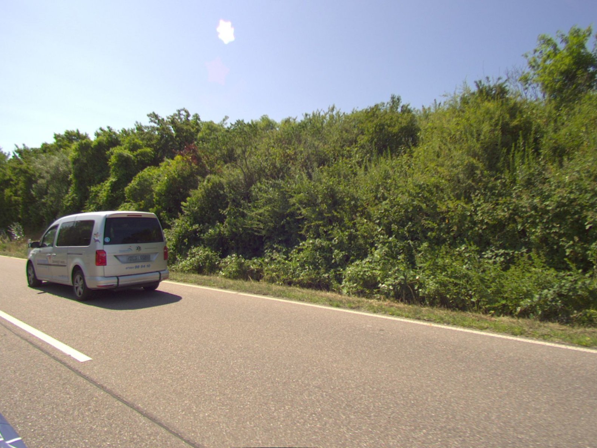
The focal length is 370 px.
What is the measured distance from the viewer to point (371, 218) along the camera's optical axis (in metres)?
10.8

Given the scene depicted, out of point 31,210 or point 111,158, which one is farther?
point 31,210

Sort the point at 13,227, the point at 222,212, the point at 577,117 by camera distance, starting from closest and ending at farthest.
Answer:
1. the point at 577,117
2. the point at 222,212
3. the point at 13,227

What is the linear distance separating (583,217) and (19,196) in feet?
129

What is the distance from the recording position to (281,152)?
1356 centimetres

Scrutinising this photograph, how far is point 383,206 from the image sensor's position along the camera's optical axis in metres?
10.8

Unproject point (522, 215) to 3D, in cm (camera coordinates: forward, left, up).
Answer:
(853, -496, 18)

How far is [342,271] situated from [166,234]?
14.9 ft

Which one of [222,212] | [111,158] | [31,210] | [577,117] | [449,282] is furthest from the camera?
[31,210]

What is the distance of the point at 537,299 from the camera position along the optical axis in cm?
686

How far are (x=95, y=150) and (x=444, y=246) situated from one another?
23.8 meters

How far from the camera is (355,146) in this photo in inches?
597

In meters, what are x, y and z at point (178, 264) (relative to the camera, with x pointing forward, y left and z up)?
(6.30, 2.05, -0.68)

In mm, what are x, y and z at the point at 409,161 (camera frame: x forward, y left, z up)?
(11934, -3479, 1907)

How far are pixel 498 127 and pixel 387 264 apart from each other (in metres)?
4.43

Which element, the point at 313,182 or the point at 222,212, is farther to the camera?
the point at 222,212

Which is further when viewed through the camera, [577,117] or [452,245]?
[577,117]

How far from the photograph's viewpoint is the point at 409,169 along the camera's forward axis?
461 inches

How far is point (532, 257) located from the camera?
794 cm

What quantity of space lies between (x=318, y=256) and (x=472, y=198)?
421cm

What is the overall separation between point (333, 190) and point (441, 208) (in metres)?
3.31

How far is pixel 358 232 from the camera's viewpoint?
1069cm

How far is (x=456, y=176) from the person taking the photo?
32.7 ft
